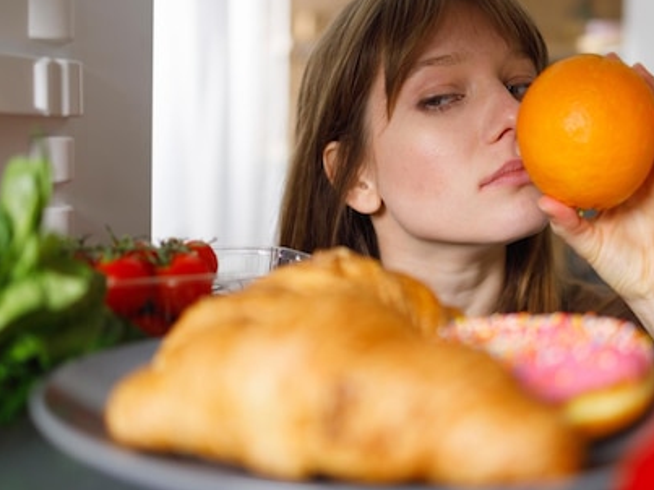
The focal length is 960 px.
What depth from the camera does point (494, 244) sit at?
1.26 m

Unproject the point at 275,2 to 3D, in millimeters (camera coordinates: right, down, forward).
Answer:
(-204, -956, 3802)

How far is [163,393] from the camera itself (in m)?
0.41

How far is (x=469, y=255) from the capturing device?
4.44ft

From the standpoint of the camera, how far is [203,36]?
372cm

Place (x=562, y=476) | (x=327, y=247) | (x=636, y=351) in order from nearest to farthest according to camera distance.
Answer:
(x=562, y=476)
(x=636, y=351)
(x=327, y=247)

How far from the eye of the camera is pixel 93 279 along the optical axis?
0.57 m

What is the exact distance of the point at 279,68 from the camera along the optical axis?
12.6 feet

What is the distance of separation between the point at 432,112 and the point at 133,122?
1.24 feet

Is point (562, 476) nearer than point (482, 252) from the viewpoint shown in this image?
Yes

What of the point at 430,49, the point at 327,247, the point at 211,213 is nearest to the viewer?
the point at 430,49

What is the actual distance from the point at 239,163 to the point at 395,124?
2.56 m

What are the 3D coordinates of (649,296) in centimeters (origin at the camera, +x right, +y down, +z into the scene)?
(38, 6, 113)

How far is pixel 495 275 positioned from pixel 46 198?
102 cm

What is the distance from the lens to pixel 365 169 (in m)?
1.40

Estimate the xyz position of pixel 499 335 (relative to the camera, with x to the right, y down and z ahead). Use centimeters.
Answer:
(9, 5, 51)

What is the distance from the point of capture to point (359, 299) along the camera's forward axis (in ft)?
1.52

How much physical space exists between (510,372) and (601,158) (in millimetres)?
425

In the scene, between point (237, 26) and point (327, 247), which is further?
point (237, 26)

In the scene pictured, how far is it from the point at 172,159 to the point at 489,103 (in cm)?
265

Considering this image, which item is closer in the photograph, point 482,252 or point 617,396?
point 617,396

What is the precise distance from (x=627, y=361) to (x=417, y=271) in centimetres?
97

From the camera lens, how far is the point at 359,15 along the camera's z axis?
1.40 meters
